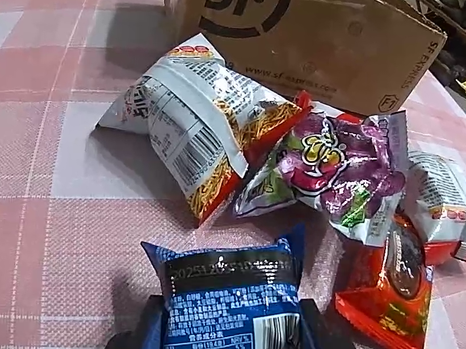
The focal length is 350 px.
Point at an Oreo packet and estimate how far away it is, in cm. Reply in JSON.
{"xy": [233, 312], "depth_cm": 10.5}
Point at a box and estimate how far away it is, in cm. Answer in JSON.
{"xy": [296, 17], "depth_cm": 20.6}
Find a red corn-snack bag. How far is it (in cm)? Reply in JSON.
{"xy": [384, 302], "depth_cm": 16.1}
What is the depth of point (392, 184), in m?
0.18
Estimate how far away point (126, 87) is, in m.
0.24
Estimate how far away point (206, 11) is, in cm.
19.8
